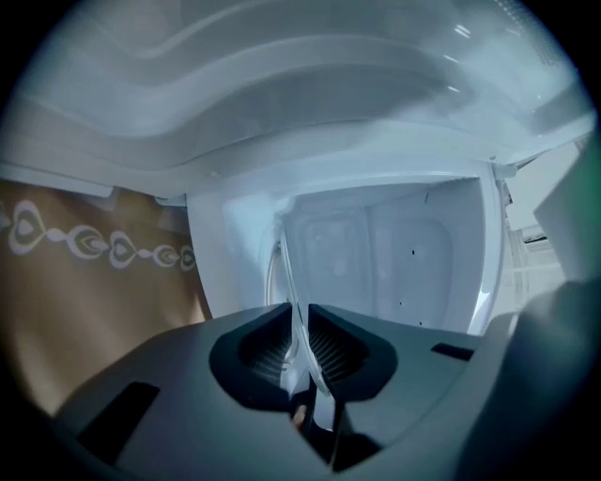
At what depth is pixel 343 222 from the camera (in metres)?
0.322

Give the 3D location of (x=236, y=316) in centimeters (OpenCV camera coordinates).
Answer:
(-3.9, 4.8, 7.5)

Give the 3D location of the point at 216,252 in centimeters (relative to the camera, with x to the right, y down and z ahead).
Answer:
(-4.6, 0.8, 7.2)

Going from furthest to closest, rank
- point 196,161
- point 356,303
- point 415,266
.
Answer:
point 356,303 > point 415,266 > point 196,161

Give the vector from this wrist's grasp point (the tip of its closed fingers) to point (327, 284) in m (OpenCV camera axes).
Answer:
(0.058, 0.061, 0.226)

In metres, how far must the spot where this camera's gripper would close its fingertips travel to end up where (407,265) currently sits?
0.189

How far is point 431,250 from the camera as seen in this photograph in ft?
0.436

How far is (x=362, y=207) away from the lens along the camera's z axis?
0.290 meters

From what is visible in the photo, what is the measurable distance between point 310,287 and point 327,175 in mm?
317

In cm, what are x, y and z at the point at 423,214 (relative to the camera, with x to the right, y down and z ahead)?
(14.1, -2.6, 13.1)

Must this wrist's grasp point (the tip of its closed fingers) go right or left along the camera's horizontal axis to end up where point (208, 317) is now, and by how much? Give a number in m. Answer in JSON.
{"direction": "left", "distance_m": 0.082}

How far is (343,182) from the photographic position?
0.069 m

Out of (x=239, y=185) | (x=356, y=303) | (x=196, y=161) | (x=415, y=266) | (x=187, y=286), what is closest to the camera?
(x=196, y=161)

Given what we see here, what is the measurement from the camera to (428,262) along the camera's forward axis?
0.466ft

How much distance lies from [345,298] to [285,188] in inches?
13.37

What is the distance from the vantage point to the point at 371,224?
0.291 m

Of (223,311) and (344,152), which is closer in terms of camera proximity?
(344,152)

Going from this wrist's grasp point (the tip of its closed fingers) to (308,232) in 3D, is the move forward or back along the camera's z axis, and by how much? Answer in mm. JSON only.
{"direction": "forward", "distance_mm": 224}

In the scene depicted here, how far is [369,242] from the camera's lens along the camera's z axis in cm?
30.8

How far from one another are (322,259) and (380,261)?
0.432ft

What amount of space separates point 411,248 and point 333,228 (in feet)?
0.578

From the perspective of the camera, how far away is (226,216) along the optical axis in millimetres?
71

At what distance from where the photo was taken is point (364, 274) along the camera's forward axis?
0.323 meters

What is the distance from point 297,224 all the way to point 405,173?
0.276m

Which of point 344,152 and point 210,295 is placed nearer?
point 344,152

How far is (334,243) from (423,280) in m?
0.201
